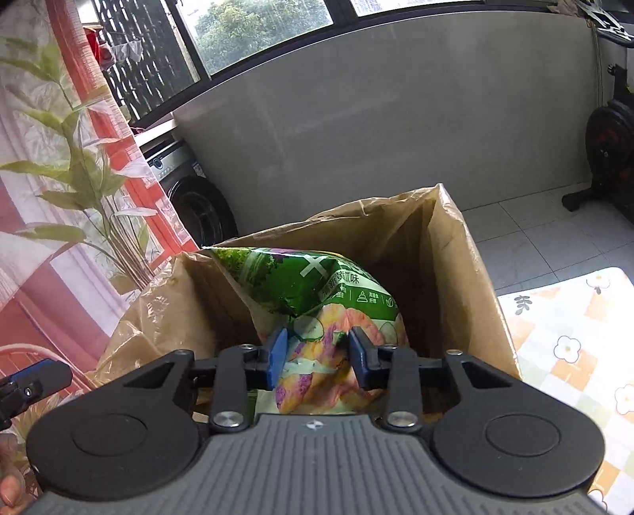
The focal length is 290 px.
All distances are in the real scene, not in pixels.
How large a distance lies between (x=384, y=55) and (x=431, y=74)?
220 mm

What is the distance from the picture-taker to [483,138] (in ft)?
3.792

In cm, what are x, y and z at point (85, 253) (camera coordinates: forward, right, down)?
(49.1, -48.6, -1.8)

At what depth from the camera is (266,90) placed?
1139mm

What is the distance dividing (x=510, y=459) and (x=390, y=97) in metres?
1.343

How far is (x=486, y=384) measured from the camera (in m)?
0.071

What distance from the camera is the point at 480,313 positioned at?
13.0 centimetres

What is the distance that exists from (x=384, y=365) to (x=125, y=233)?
69.7 centimetres

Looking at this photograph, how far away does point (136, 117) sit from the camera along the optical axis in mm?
1371

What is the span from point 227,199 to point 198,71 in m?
0.709

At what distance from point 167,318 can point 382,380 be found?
26.8 cm

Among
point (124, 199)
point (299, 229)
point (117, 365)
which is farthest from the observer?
point (124, 199)

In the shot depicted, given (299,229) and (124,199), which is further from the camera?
(124,199)

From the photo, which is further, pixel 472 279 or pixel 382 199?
pixel 382 199

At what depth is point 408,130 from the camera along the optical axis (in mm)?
1194

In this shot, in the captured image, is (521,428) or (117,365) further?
(117,365)

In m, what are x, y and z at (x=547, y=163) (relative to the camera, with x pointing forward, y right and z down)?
(1.147, 1.241, -0.524)

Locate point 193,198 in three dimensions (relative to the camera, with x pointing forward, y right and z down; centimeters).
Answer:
(121.7, -53.5, -28.1)

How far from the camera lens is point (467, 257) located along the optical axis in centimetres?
15.8

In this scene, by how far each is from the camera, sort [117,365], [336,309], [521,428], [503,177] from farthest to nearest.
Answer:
1. [503,177]
2. [117,365]
3. [336,309]
4. [521,428]

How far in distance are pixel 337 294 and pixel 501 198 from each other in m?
1.585

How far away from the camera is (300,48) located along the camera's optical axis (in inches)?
39.97

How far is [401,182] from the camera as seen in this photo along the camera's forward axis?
1.355m
